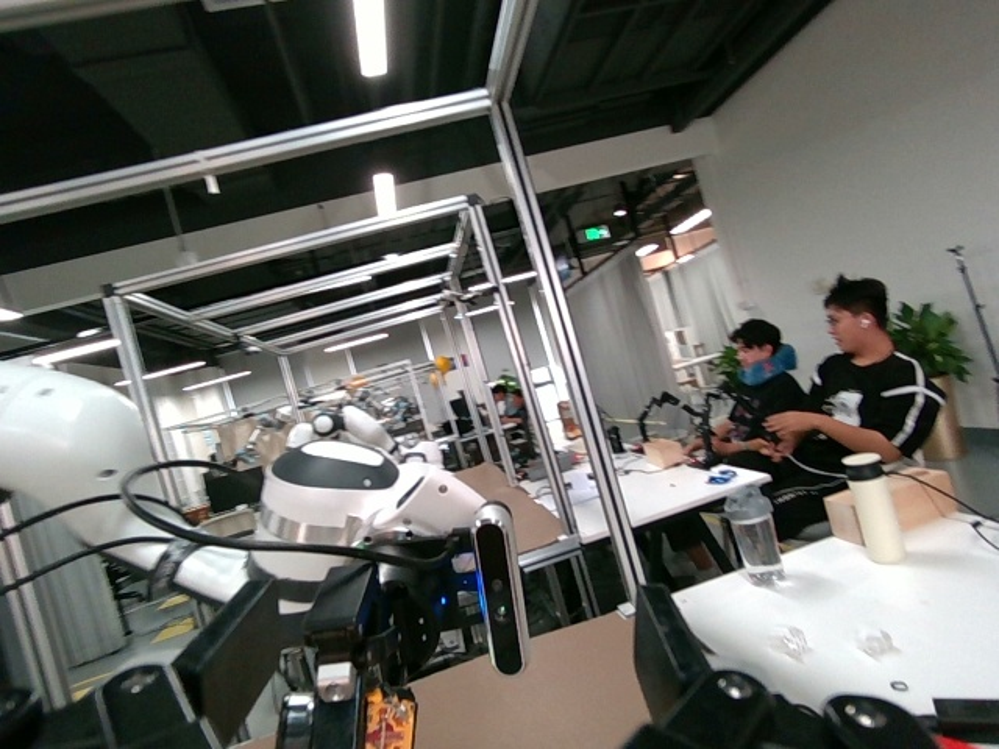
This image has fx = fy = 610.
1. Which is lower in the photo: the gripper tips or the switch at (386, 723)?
The switch at (386, 723) is lower in the photo.
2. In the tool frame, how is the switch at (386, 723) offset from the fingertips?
It's 5 centimeters to the left, 15 centimeters down and 14 centimeters forward in the gripper's frame.
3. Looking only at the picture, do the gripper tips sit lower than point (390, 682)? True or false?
False.
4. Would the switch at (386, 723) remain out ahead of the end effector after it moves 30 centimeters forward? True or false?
false
